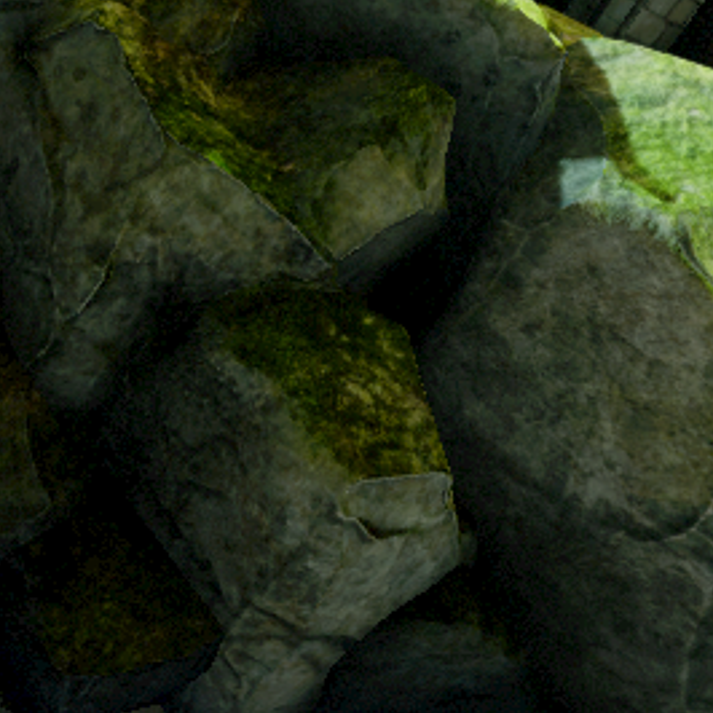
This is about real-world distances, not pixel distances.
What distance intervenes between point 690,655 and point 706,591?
0.40 metres

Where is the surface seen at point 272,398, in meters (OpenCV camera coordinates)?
(-0.45, 0.18, 4.38)

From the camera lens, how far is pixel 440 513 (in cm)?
475

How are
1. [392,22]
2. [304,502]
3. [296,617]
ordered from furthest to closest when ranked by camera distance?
[392,22] → [296,617] → [304,502]

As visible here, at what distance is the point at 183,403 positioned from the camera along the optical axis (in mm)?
4709

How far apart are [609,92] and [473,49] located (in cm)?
158

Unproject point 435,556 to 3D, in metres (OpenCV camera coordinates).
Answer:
(0.37, 1.02, 4.99)

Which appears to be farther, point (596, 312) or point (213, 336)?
point (596, 312)

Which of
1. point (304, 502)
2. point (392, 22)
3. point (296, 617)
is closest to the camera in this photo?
point (304, 502)

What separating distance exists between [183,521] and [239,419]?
0.74 meters

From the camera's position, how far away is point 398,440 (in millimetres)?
4538

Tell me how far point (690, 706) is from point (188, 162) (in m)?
3.96

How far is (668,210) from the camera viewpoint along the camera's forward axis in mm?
5402

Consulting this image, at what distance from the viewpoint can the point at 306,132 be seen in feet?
16.5

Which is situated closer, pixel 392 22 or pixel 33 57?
pixel 33 57

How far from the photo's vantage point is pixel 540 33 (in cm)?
516

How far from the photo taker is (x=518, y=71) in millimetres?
5190

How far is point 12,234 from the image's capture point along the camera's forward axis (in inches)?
181

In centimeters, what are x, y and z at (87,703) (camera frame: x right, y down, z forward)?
(-137, 168, 443)

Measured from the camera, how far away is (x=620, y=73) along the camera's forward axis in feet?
21.3

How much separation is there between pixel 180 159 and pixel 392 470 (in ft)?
6.18

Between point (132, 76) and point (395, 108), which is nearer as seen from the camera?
point (132, 76)

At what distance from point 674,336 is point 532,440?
98cm
